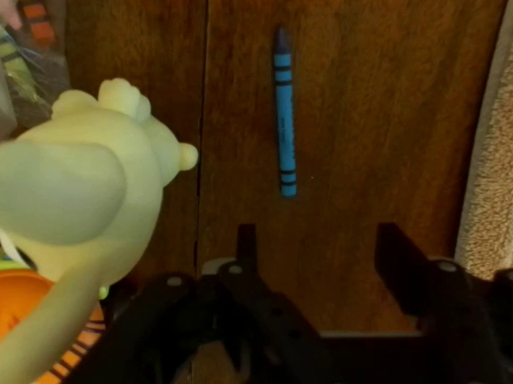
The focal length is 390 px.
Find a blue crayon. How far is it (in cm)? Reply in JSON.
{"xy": [285, 117], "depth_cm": 19.8}
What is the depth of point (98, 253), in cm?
11.7
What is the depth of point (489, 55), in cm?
19.7
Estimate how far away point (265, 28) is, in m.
0.182
